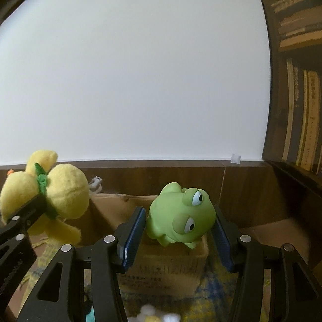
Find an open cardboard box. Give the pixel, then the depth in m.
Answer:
(164,268), 0.171 m

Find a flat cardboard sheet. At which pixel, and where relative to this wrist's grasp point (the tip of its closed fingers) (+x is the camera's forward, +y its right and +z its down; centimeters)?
(275, 230), offset (22.8, 35.4, 17.8)

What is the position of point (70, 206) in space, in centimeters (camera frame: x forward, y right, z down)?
(12.9, -9.2, 4.3)

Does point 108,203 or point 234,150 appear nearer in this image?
point 108,203

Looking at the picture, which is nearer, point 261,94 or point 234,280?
point 234,280

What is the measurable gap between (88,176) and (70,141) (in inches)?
4.23

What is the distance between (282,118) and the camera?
29.5cm

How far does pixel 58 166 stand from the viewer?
0.136m

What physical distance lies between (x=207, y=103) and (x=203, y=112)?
2.4 cm

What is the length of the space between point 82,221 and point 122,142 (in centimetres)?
19.8

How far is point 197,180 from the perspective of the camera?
0.334 metres

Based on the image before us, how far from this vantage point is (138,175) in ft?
1.084

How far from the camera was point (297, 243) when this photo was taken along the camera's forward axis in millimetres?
277

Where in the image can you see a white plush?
(149,312)

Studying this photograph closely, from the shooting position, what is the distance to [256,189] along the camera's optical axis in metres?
0.344

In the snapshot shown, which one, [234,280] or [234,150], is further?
[234,150]

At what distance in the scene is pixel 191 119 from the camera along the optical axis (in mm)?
334

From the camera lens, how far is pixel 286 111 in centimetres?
28.3

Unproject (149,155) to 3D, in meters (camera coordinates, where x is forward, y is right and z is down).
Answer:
(0.360, -0.026, -0.014)

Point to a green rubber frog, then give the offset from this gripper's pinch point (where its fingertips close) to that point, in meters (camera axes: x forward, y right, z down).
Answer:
[180, 219], offset (-0.036, -0.003, -0.008)

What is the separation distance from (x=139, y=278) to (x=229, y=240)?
7.95 inches
